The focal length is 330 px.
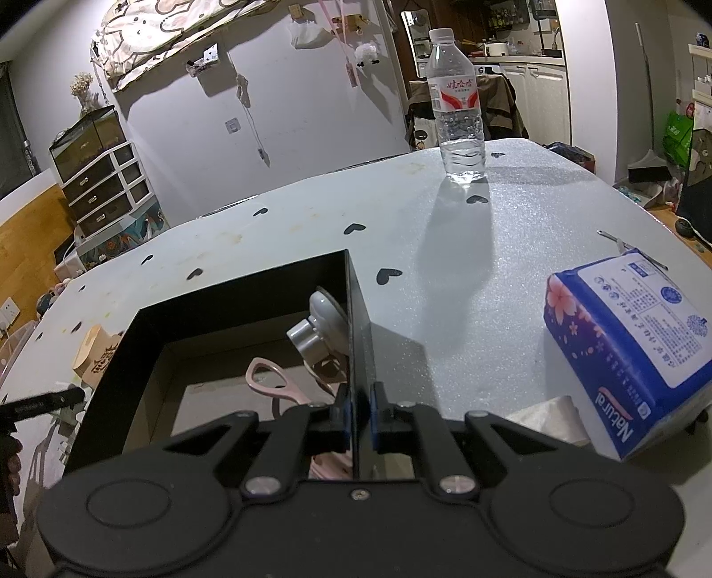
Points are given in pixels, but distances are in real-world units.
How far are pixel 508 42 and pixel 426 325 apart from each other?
3269mm

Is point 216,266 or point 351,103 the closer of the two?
point 216,266

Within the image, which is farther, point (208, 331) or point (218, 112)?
point (218, 112)

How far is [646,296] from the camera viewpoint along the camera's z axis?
0.453 feet

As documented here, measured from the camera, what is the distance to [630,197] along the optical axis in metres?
1.135

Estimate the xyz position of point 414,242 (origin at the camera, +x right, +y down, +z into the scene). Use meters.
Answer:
(0.053, -0.067, 0.332)

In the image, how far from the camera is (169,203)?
1.230 m

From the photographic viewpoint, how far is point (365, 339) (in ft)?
0.653

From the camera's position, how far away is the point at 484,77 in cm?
93.7

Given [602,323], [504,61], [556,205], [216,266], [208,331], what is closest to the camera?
[602,323]

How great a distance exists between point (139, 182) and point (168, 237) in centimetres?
82.3

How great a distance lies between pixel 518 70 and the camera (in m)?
1.647

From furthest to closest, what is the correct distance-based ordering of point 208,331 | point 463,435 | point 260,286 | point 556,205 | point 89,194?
point 89,194 > point 556,205 > point 208,331 > point 260,286 > point 463,435

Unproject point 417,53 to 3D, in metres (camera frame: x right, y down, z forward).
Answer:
(0.530, -2.489, 2.494)

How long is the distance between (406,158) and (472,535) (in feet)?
1.930

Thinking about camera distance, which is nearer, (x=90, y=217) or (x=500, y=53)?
(x=90, y=217)

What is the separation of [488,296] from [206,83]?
1.290 metres

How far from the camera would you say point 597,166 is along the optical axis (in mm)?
1313

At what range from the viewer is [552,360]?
190mm

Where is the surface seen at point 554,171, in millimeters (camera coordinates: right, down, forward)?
(280, -200, 397)

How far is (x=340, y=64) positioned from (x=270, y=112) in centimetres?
32.1

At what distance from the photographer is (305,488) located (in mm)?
54

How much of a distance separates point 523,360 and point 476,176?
1.032 feet
